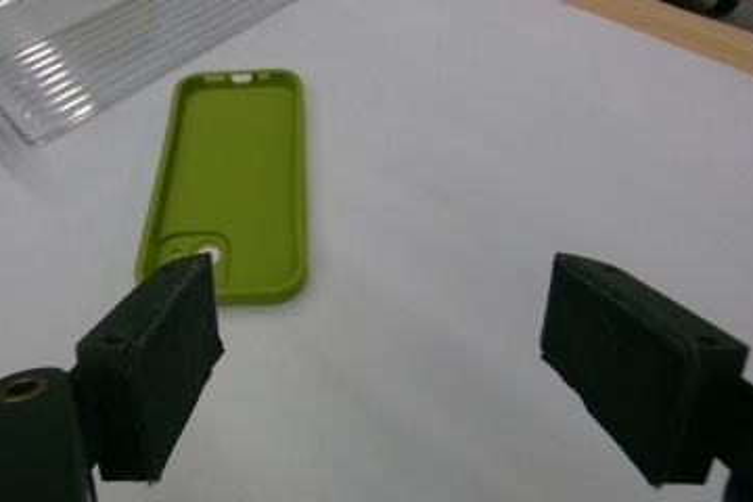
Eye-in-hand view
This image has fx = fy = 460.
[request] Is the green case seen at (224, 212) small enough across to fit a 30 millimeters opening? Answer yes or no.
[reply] no
